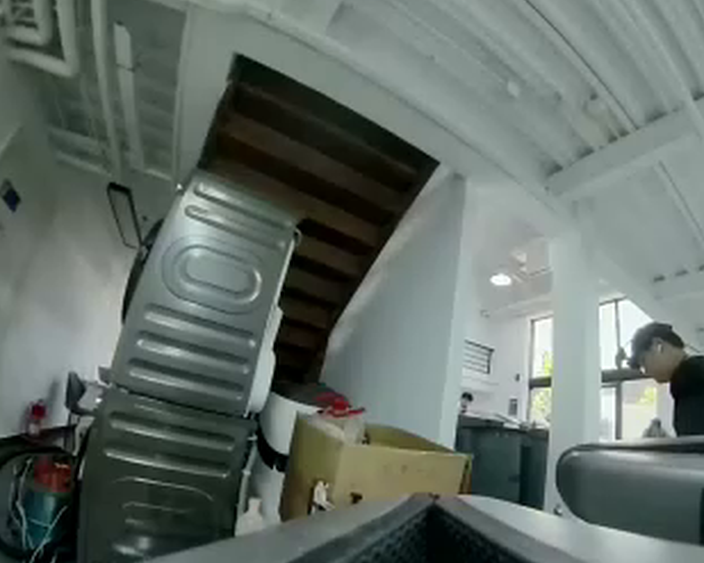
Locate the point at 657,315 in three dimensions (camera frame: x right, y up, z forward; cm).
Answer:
(296.7, -25.6, 254.7)

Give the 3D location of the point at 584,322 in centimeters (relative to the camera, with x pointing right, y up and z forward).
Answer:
(136.8, -21.8, 173.3)

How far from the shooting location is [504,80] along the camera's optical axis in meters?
1.534

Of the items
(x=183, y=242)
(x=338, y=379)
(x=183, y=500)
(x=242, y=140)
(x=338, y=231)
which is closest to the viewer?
(x=183, y=500)

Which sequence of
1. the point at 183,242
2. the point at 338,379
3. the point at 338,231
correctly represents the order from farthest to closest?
the point at 338,379 > the point at 338,231 > the point at 183,242

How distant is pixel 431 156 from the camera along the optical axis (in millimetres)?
1874

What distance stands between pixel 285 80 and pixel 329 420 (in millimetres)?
1756

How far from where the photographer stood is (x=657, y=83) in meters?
1.229

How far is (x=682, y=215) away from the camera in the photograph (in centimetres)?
182.5

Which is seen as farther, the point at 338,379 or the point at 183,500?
the point at 338,379

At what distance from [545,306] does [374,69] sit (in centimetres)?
317.5

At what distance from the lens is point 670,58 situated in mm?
1000

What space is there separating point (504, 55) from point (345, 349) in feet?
7.010

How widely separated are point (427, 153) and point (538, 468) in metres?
2.001

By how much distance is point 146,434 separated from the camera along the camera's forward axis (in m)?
1.001

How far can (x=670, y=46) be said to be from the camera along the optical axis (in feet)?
3.496

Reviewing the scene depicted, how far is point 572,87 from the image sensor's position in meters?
1.472

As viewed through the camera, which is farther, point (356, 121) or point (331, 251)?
point (331, 251)

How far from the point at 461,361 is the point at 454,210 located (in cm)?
88.9

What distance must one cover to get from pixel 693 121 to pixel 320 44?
1812 mm

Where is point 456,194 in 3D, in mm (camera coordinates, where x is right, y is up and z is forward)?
(602, 526, 1968)

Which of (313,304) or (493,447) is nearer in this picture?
(493,447)

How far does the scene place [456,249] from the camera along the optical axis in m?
1.763
